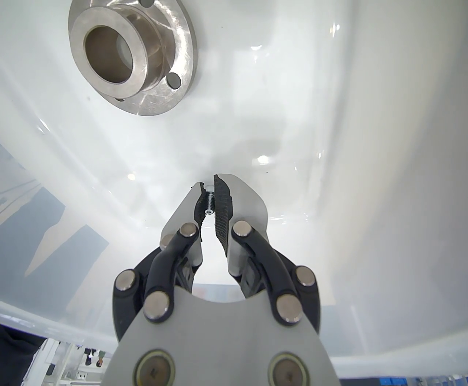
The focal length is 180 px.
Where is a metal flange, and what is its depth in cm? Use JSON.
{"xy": [135, 52], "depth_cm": 6.0}
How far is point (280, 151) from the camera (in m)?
0.11
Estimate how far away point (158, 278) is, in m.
0.06
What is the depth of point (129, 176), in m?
0.14
